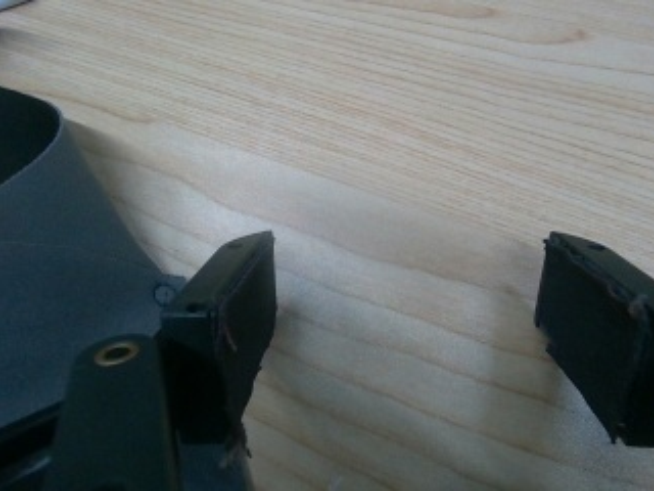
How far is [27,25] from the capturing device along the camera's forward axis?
0.576 ft

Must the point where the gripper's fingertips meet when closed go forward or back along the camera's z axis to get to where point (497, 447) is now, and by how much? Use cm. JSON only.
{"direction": "back", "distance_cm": 1.9}

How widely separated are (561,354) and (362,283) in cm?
4.8

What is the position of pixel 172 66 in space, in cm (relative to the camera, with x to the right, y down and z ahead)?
(-5.3, -6.2, 15.9)

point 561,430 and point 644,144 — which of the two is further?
point 644,144

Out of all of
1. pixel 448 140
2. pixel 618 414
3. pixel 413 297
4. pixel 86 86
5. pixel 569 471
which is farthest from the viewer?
pixel 86 86

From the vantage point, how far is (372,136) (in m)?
0.137

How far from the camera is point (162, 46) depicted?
0.165m

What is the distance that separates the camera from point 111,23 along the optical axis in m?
0.173

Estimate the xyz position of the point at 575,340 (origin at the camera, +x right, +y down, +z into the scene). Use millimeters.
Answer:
(45, 17, 77)

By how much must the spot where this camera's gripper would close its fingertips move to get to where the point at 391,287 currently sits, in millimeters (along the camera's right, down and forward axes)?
(-2, 4, 1)

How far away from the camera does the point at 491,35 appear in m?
0.158

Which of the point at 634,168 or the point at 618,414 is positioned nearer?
the point at 618,414

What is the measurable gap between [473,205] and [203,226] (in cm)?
7.5

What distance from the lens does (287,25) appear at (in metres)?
0.167

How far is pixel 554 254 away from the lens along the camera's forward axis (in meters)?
0.083

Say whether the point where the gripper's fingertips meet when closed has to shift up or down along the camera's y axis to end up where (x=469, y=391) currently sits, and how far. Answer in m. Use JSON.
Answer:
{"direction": "down", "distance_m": 0.027}

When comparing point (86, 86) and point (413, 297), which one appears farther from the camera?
point (86, 86)

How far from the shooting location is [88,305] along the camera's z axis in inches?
3.43

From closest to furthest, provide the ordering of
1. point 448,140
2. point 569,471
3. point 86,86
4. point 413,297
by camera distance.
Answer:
point 569,471
point 413,297
point 448,140
point 86,86

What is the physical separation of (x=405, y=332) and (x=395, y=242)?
25mm

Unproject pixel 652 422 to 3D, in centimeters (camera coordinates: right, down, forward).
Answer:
(5.0, 2.7, 6.4)

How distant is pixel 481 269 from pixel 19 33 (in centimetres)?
18.5

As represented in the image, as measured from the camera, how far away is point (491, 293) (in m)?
0.109

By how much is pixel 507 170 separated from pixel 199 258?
9.1cm

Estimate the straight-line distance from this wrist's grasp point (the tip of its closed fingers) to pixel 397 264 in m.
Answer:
0.004

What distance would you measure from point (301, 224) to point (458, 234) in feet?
0.141
